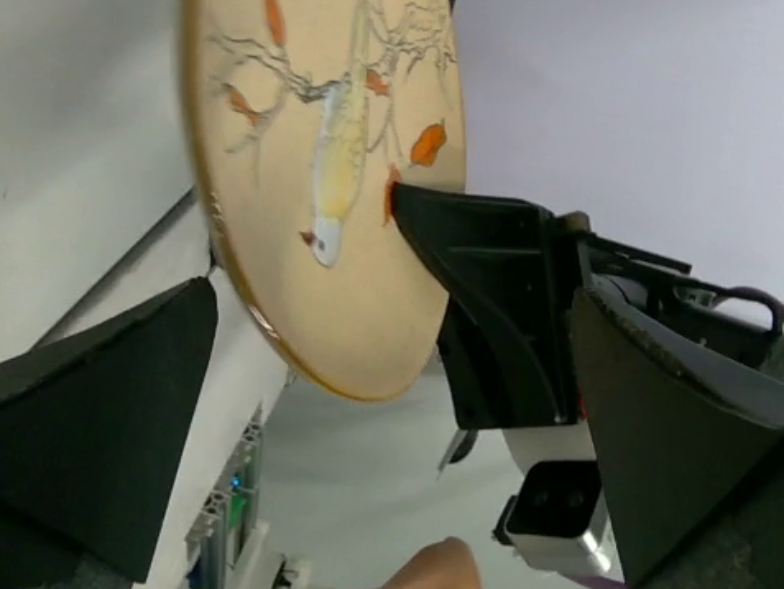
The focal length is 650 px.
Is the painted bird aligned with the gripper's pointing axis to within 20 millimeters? No.
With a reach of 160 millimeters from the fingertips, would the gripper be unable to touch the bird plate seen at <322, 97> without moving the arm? No.
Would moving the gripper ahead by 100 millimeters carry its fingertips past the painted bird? Yes.
